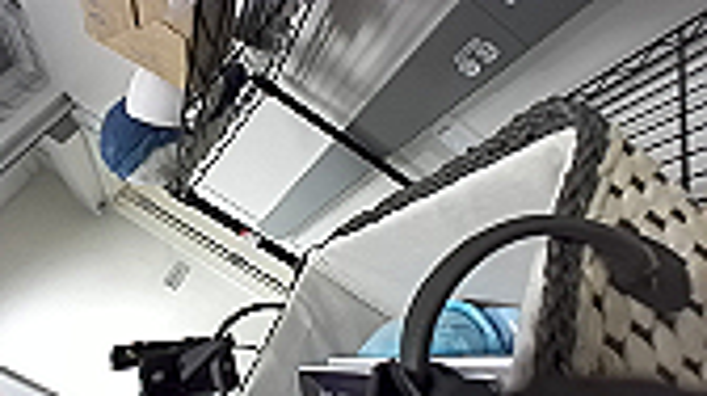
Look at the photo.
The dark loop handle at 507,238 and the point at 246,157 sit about 1.2 m from each other.
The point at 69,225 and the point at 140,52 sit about 2.8 m from each other.
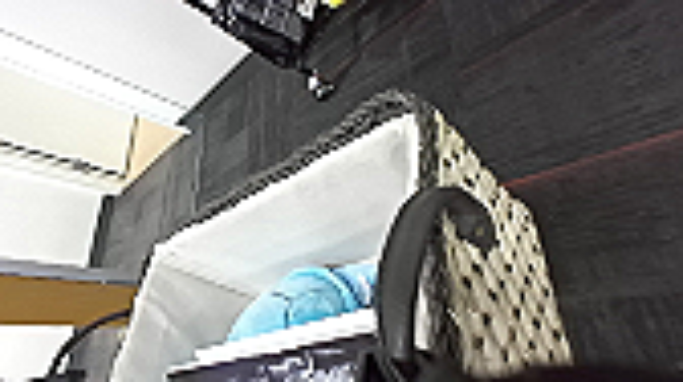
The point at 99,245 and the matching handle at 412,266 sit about 3.4 m from each other.
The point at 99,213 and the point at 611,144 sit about 3.4 m from each other.
